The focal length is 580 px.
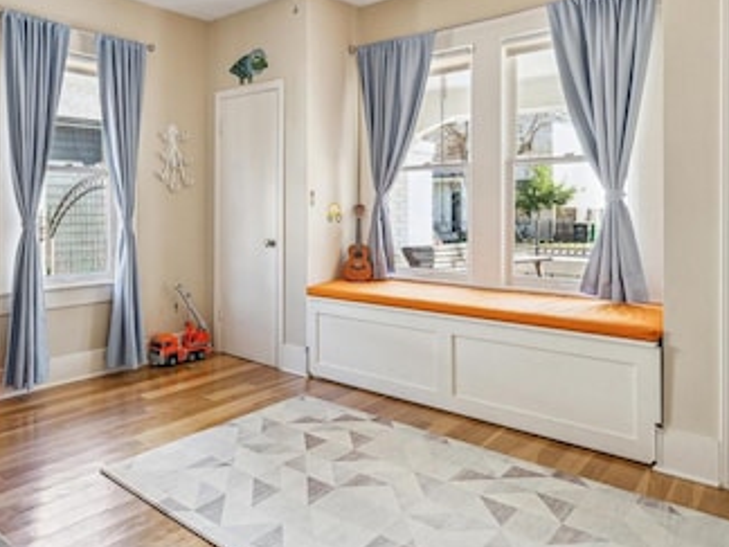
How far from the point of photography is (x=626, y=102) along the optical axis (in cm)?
353

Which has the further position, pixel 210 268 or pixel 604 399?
pixel 210 268

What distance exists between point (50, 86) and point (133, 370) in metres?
2.12

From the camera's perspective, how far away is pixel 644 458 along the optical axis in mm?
3150

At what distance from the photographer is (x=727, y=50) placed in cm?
280

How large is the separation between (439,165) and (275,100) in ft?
4.32

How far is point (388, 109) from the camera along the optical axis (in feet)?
14.3

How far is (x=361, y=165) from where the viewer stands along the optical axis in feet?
15.3

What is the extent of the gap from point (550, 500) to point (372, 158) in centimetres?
267

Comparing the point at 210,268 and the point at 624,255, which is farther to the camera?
the point at 210,268

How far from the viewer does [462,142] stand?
169 inches

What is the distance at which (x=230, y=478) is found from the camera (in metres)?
2.65

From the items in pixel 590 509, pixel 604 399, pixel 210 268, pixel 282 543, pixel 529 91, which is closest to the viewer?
pixel 282 543

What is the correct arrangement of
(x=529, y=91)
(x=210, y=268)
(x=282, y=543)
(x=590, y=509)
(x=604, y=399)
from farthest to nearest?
(x=210, y=268) → (x=529, y=91) → (x=604, y=399) → (x=590, y=509) → (x=282, y=543)

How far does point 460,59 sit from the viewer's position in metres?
4.17

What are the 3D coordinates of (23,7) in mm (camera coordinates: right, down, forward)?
(-2237, -1751, 3291)

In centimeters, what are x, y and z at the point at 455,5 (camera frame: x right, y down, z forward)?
(61, -191, 413)

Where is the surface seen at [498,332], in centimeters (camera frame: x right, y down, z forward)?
(70, 30, 349)

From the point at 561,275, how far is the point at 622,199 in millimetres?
631

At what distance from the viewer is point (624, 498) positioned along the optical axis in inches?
110

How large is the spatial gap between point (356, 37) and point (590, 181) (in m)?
2.06

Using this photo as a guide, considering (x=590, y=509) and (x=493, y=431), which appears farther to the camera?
(x=493, y=431)

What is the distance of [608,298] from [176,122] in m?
3.26
